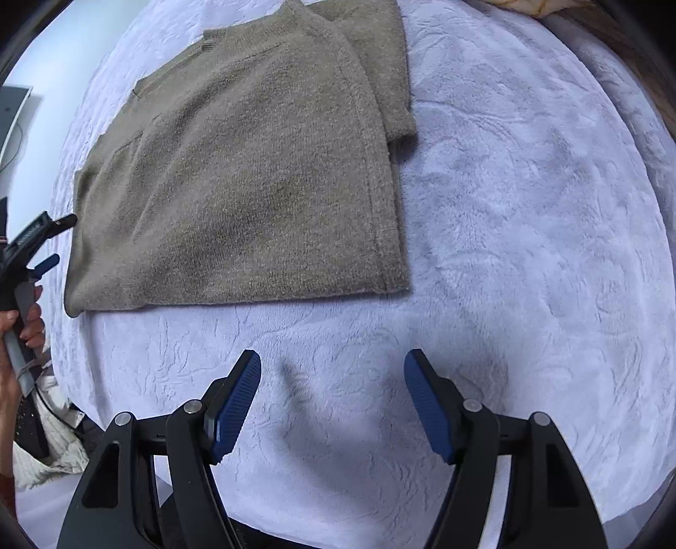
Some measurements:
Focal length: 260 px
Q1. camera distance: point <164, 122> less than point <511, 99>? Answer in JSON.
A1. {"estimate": false}

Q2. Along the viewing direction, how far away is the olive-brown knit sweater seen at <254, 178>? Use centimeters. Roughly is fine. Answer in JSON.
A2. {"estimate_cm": 13}

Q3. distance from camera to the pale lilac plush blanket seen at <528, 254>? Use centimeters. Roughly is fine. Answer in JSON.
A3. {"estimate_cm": 12}

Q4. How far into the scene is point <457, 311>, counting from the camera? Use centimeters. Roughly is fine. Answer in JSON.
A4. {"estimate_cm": 13}

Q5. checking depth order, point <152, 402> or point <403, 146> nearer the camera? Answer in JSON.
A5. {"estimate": "point <403, 146>"}

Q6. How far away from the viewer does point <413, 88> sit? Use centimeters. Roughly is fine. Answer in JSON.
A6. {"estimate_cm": 12}

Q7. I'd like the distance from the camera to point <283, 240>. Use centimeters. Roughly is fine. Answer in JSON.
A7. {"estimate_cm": 13}

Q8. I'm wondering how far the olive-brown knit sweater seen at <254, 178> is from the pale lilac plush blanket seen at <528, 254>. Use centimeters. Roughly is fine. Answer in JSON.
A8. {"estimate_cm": 16}

